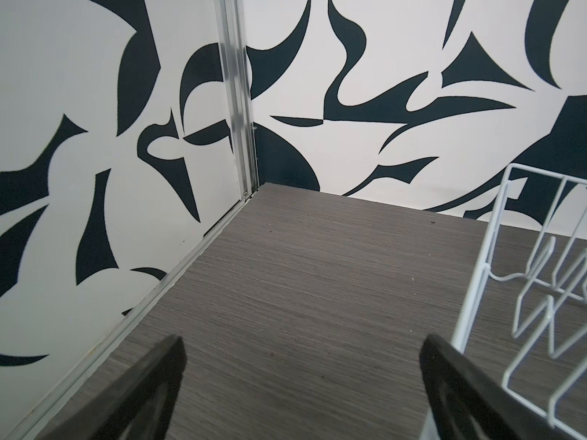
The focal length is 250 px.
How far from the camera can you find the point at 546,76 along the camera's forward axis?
317 mm

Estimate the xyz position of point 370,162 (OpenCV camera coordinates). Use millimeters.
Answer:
(144, -100, 453)

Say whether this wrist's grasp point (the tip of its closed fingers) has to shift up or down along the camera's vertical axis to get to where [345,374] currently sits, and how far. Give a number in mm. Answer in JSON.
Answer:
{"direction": "down", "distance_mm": 80}

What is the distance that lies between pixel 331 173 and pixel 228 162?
20.3 cm

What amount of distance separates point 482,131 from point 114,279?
0.55 meters

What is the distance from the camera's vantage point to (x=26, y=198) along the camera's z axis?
8.54 inches

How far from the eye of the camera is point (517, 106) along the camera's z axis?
0.34 m

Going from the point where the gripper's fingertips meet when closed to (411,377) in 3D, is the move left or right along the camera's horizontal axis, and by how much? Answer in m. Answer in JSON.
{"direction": "right", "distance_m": 0.101}

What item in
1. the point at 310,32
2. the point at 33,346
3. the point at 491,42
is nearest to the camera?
the point at 33,346

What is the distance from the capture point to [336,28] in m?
0.37

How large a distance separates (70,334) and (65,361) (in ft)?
0.09

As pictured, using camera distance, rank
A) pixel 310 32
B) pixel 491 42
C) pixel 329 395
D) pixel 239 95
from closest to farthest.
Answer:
pixel 329 395, pixel 491 42, pixel 310 32, pixel 239 95

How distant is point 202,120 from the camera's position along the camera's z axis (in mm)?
393

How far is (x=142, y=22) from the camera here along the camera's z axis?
0.904ft

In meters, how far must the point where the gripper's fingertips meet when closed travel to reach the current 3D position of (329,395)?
0.14

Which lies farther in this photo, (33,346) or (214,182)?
(214,182)

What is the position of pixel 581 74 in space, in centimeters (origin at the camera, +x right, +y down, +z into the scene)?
(37.4, -17.7, 30.5)

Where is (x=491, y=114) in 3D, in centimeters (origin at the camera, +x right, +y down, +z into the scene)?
(29.7, -14.8, 35.9)

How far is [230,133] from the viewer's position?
0.47m

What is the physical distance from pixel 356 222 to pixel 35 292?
0.39m

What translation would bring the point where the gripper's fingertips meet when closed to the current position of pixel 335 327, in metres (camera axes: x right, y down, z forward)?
(0.041, 0.055, 0.159)

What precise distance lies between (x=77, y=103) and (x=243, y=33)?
286 millimetres

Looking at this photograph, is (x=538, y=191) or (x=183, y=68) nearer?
(x=183, y=68)

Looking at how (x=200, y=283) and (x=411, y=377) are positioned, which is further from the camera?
(x=200, y=283)

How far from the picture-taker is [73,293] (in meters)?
0.27

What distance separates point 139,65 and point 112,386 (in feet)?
1.06

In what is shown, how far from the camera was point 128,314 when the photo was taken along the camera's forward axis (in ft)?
1.08
